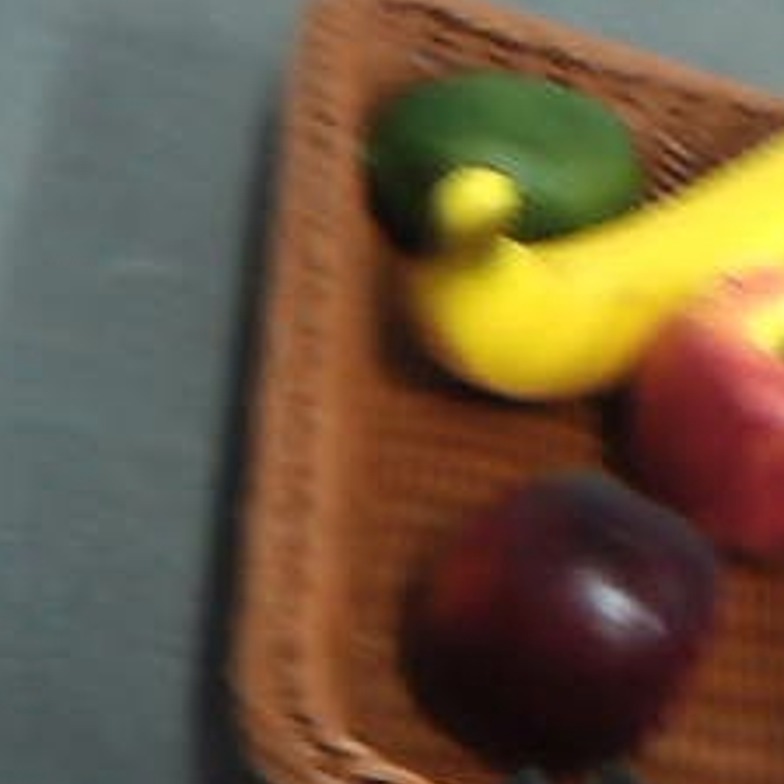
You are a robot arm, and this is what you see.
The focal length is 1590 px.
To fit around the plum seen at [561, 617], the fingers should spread 0.061 m.
